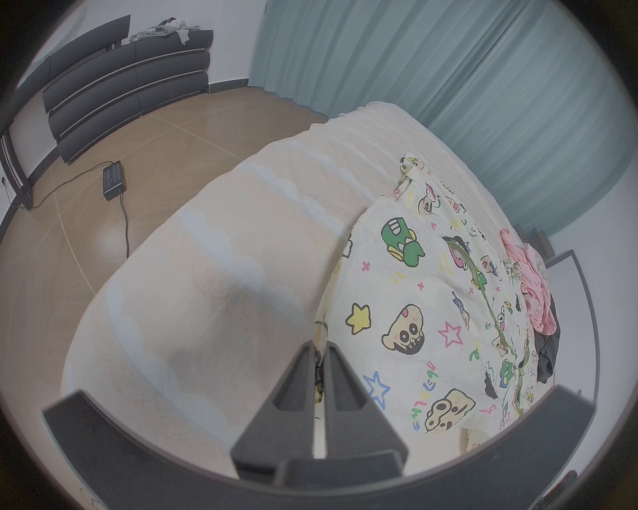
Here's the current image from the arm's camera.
### Please compare the surface at x=332, y=267 and the surface at x=449, y=250 and say which is nearer to the camera.
surface at x=332, y=267

### In this picture, how far from the camera is the surface at x=402, y=378 in mm? Leave out the unit.
98

### Which one is farther, camera-wise: the surface at x=371, y=293 or the surface at x=333, y=185?
surface at x=333, y=185

